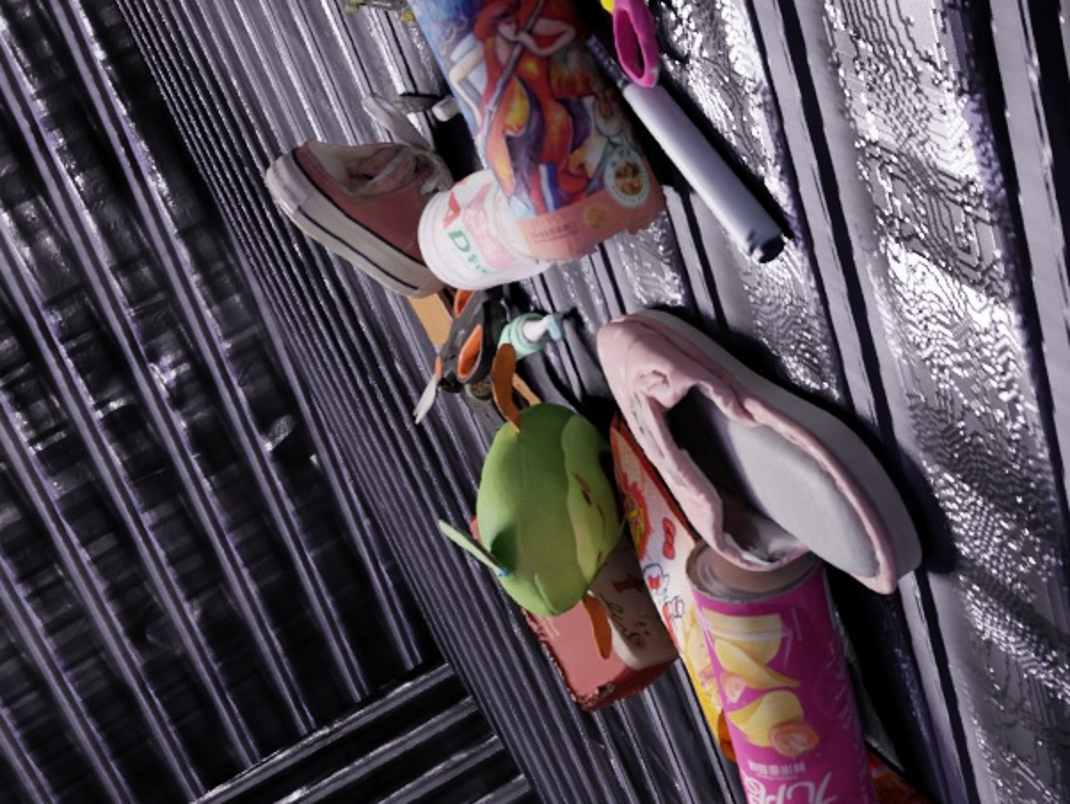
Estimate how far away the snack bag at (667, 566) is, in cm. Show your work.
Opposite edges: (625, 423), (727, 757)
True size across the view ≈ 21.0 cm
Apparent size = √((727 − 625)² + (757 − 423)²) = 349 px
Focal length ≈ 1630 px
Distance = focal length × true size ÷ apparent size = 1630 × 21.0 ÷ 349 = 98.1 cm
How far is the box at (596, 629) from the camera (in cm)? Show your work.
Opposite edges: (597, 576), (659, 679)
True size across the view ≈ 8.8 cm
Apparent size = √((659 − 597)² + (679 − 576)²) = 120 px
Distance = focal length × true size ÷ apparent size = 1630 × 8.8 ÷ 120 = 119.5 cm
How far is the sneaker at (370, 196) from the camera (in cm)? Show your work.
Opposite edges: (306, 141), (432, 294)
True size across the view ≈ 13.8 cm
Apparent size = √((432 − 306)² + (294 − 141)²) = 198 px
Distance = focal length × true size ÷ apparent size = 1630 × 13.8 ÷ 198 = 113.6 cm
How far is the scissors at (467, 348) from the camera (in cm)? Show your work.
Opposite edges: (465, 293), (421, 424)
True size across the view ≈ 10.4 cm
Apparent size = √((465 − 421)² + (424 − 293)²) = 138 px
Distance = focal length × true size ÷ apparent size = 1630 × 10.4 ÷ 138 = 122.8 cm
